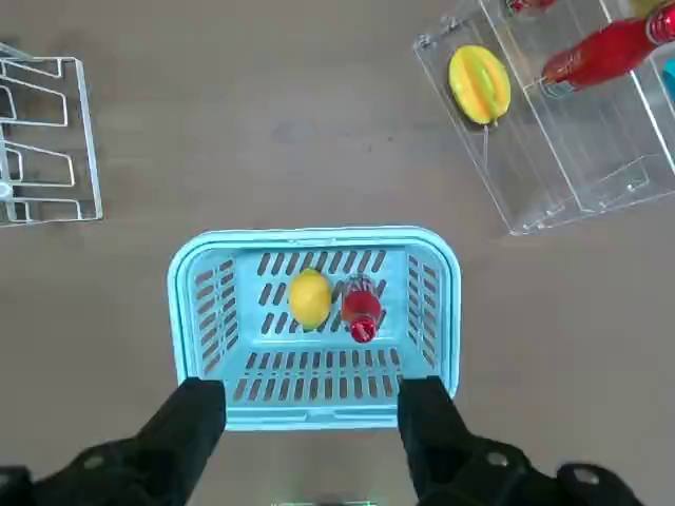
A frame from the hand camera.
- Estimate, in the real 3D scene, the distance from the red drink bottle at pixel (361, 308) to the slotted light-blue basket at pixel (314, 416).
[A] 14.0 cm
[B] 23.6 cm
- A
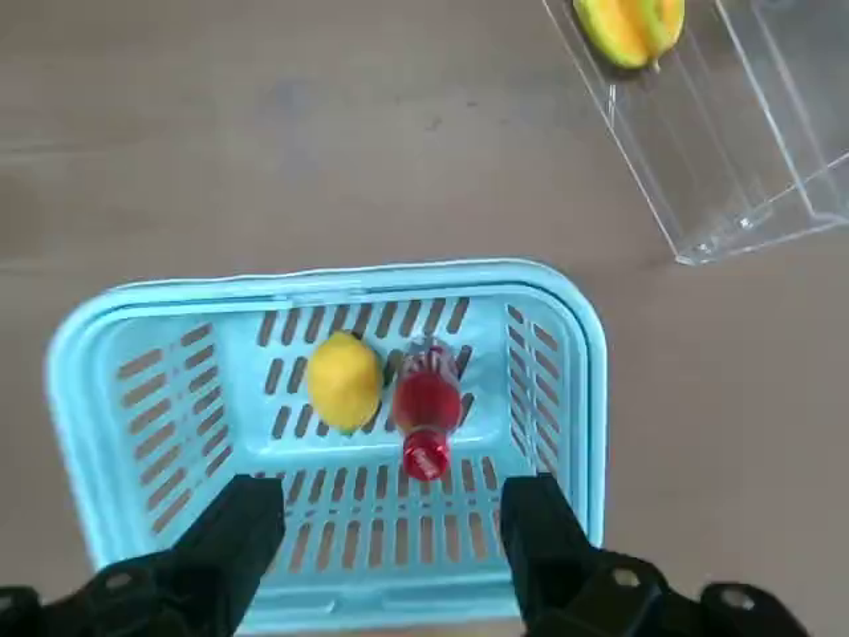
- Estimate, in the real 3D scene, the distance from the blue basket at pixel (330, 282) to the red drink bottle at pixel (427, 405).
[A] 23.6 cm
[B] 11.4 cm
- B
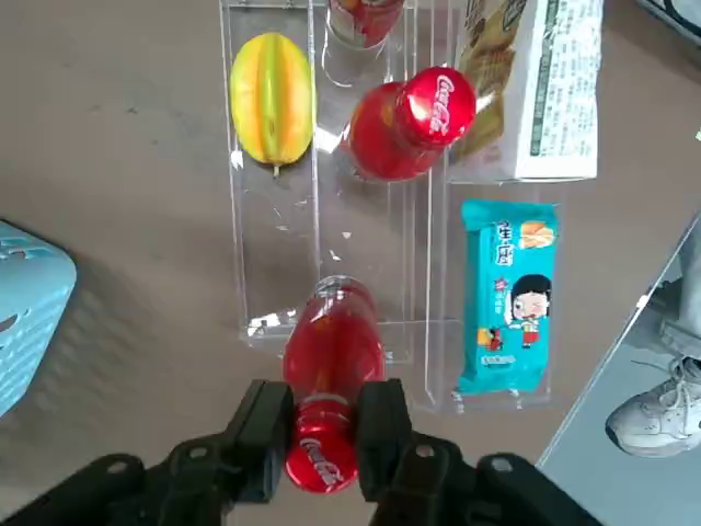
- Estimate, in the real 3D scene, the distance from the pointed yellow fruit at pixel (272, 96) to the printed box at pixel (537, 88).
[A] 10.9 cm
[B] 44.7 cm
[C] 90.3 cm
[D] 22.1 cm
- D
